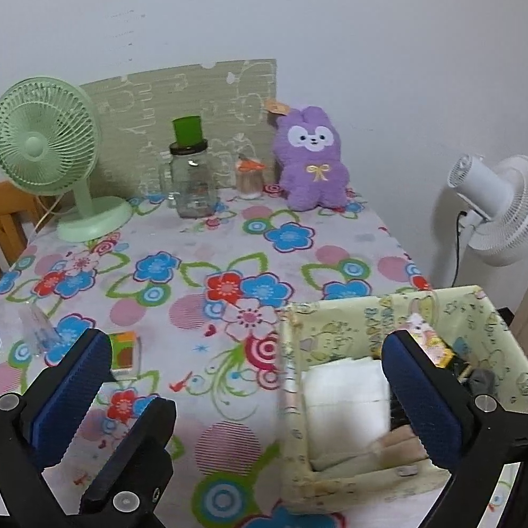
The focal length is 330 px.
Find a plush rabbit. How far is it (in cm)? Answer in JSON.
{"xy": [313, 165], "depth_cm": 58.7}
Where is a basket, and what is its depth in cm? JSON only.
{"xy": [360, 485], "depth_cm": 12.9}
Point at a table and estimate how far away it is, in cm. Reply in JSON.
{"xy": [195, 268], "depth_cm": 47.9}
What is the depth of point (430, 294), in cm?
25.2
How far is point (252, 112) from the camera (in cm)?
65.8
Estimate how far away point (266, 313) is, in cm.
38.8
